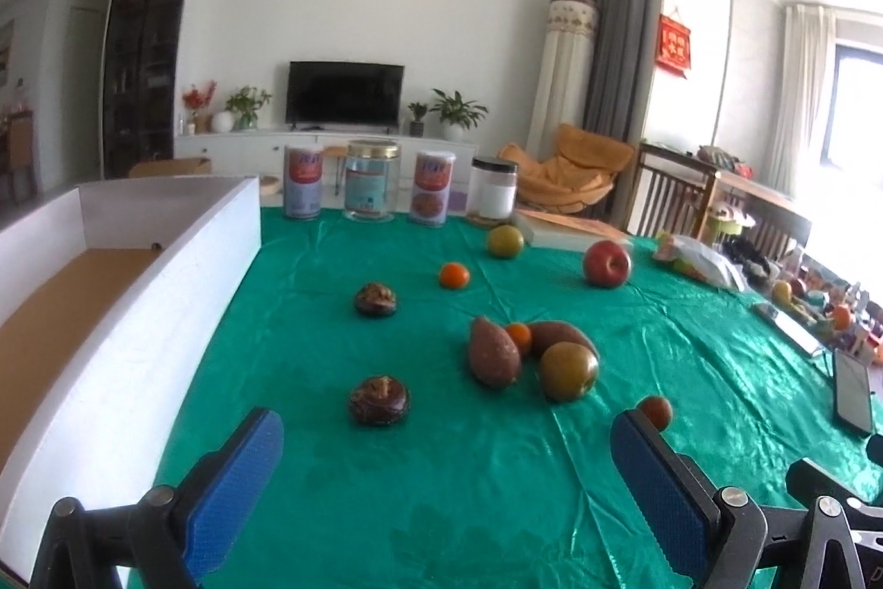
**Determine whether the dark wrinkled fruit @ (x=379, y=401) is narrower than 2 centimetres. Reply YES or NO.**
NO

